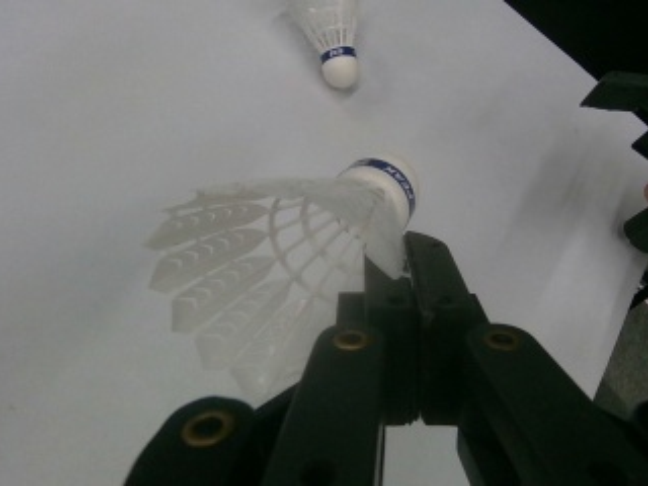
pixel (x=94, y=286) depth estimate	22.5 centimeters
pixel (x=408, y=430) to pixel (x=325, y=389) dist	20.0 centimeters
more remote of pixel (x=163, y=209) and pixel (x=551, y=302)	pixel (x=551, y=302)
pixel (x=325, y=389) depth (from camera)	6.2 centimeters
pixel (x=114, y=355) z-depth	21.6 centimeters
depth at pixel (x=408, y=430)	23.9 centimeters
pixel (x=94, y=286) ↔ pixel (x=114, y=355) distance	3.6 centimeters
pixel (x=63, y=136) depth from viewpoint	25.0 centimeters
